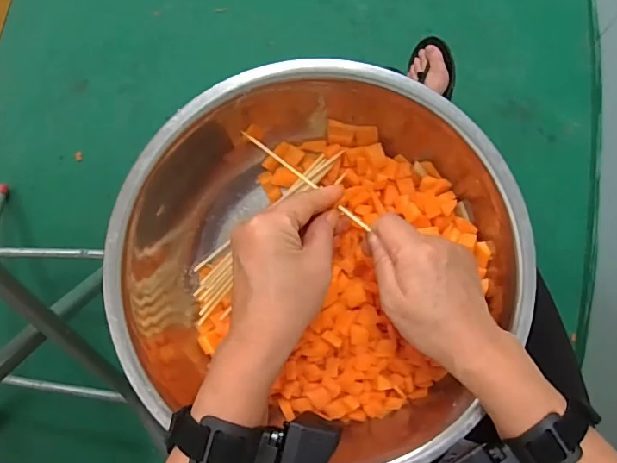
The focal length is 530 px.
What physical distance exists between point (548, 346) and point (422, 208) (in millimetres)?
174

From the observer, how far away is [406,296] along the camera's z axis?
1.043 ft

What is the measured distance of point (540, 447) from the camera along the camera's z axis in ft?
0.915

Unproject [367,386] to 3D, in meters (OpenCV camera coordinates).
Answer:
(0.045, 0.119, 0.396)

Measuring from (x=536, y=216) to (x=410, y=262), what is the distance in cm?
72.7

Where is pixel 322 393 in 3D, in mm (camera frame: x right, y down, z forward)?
(10, 124, 394)

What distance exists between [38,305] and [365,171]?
17.06 inches

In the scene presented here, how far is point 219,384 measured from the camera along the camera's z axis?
29.6cm

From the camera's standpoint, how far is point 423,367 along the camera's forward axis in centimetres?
38.8

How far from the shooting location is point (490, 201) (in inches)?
14.77

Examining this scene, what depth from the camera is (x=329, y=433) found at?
11.84 inches

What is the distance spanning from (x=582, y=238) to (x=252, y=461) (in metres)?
0.836

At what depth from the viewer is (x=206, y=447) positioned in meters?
0.280

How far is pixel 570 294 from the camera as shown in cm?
89.8

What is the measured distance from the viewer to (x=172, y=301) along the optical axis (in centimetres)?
39.7

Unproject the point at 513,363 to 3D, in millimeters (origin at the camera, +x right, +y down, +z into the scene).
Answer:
(127, 78, 303)
